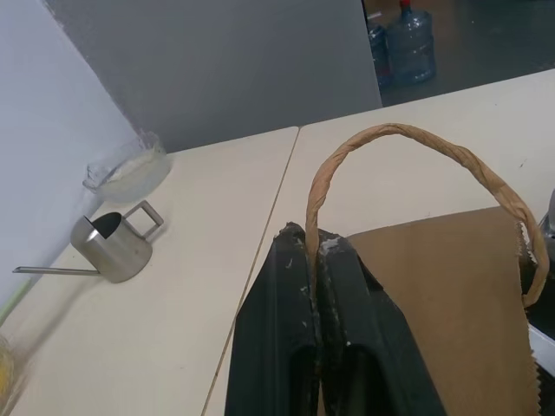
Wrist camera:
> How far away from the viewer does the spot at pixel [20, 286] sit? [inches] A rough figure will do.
The camera is separated from the spot at pixel [20, 286] by 22 inches.
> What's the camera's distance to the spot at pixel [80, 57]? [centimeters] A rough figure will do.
Looking through the camera, the spot at pixel [80, 57] is about 72 centimeters away.
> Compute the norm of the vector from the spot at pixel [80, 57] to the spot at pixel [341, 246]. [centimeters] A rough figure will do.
As the crow flies, the spot at pixel [80, 57] to the spot at pixel [341, 246] is 85 centimeters.
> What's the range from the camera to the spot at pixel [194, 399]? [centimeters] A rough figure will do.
In camera coordinates, the spot at pixel [194, 399] has a depth of 30 centimeters.
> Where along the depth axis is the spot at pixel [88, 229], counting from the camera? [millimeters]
Along the camera's viewing axis, the spot at pixel [88, 229] is 430 millimeters out.
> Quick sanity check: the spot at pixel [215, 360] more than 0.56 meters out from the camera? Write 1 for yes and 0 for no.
0
